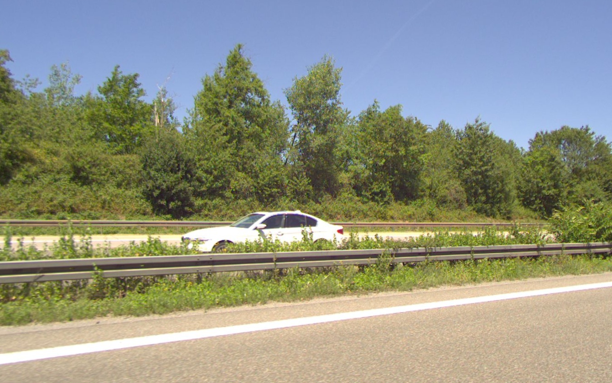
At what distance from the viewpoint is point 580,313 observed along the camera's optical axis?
6542 millimetres

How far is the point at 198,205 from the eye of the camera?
30369 mm

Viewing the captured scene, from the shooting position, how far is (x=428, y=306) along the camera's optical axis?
676 centimetres

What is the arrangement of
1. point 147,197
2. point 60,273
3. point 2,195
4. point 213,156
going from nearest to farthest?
point 60,273
point 2,195
point 147,197
point 213,156

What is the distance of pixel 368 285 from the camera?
8.27 metres

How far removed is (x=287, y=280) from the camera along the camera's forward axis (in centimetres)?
792

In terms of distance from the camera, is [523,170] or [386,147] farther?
[523,170]

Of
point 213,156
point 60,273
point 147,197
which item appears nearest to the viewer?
point 60,273

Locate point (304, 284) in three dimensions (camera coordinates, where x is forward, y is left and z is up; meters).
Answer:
(7.99, 0.02, -1.60)

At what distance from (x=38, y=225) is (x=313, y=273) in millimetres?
21856

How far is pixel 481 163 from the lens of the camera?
44390 millimetres

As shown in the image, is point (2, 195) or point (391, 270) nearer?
point (391, 270)

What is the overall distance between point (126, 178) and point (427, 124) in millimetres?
34455

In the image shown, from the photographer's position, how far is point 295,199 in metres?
34.7

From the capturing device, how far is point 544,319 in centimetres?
601

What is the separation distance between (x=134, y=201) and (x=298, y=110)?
13.9 m

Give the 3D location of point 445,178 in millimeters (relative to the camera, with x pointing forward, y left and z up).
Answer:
(45402, -14147, 1214)

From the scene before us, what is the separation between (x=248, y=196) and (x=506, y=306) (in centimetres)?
2712

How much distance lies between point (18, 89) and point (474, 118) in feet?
133

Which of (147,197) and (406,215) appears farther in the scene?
(406,215)

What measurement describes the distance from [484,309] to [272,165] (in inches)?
1072

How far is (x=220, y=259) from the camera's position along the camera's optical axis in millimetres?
7873

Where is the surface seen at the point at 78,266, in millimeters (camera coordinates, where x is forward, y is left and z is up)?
(6758, 3427, -1091)
